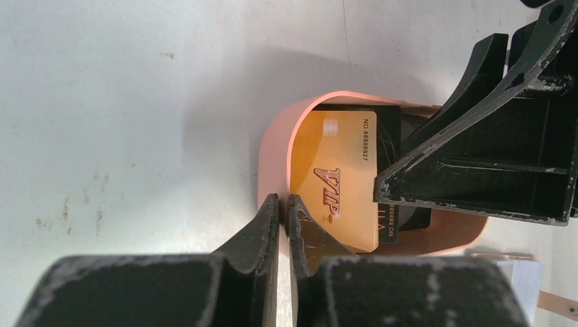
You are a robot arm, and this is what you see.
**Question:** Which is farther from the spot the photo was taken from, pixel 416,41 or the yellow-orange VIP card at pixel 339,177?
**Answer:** Pixel 416,41 is deeper.

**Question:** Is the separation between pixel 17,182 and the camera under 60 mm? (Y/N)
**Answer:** N

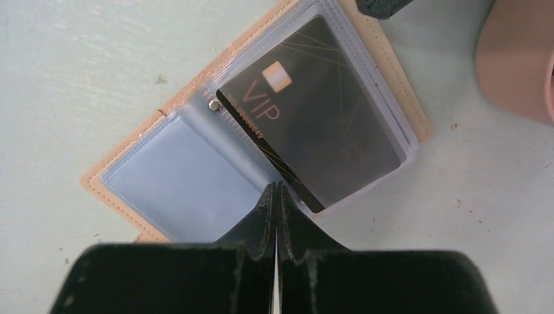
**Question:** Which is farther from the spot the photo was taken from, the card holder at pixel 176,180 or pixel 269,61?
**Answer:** The card holder at pixel 176,180 is deeper.

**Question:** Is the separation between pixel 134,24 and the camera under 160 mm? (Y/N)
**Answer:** Y

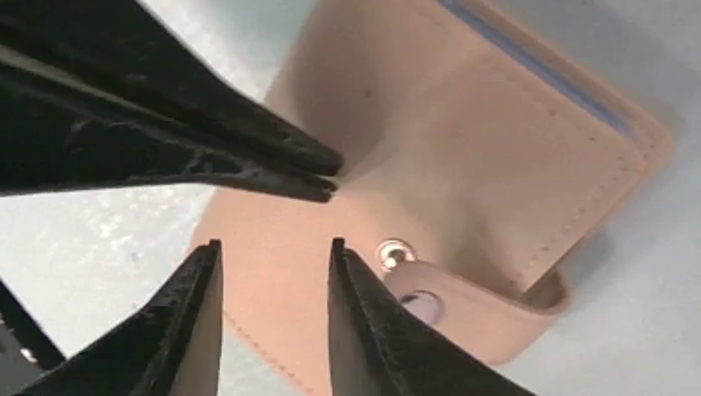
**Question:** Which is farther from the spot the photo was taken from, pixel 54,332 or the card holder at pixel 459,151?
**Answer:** Pixel 54,332 is deeper.

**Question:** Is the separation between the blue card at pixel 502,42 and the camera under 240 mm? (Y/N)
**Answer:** Y

